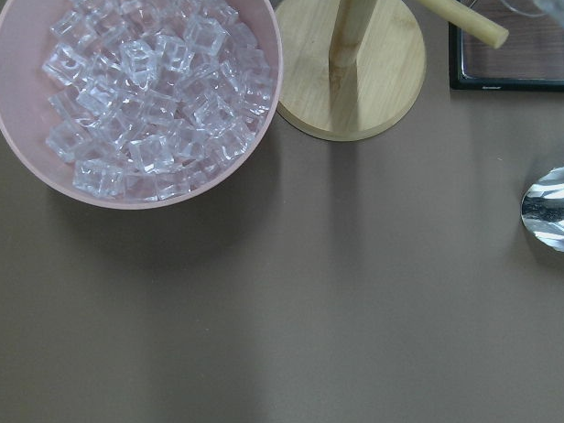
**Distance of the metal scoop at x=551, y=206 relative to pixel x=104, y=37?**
16 inches

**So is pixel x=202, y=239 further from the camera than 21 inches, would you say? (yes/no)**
no

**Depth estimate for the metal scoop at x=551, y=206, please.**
15 inches

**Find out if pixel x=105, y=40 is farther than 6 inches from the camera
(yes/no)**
yes

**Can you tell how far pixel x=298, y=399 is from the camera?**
14 inches

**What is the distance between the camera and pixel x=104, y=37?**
13 inches

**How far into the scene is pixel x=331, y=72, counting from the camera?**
15 inches

